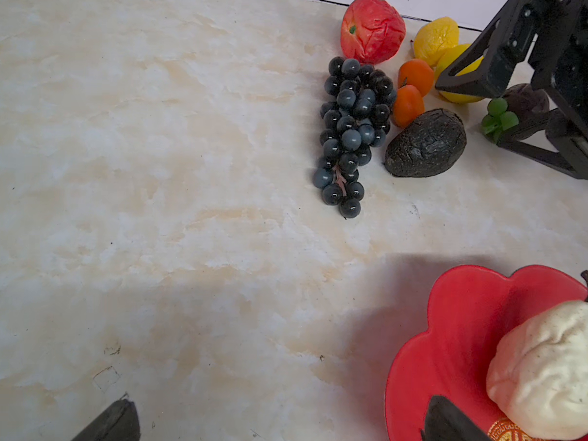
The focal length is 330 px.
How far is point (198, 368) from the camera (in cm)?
21.7
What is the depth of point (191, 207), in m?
0.27
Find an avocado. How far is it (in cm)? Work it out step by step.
Location: (425, 143)
Edges: (407, 126), (446, 170)
Size in pixels = √((446 − 407)² + (170 − 126)²) = 59 px
Physical size ≈ 5.6 cm
Distance from the camera = focal length × physical size ÷ size in pixels = 330 × 5.6 ÷ 59 = 31.3 cm
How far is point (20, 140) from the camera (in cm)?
26.8
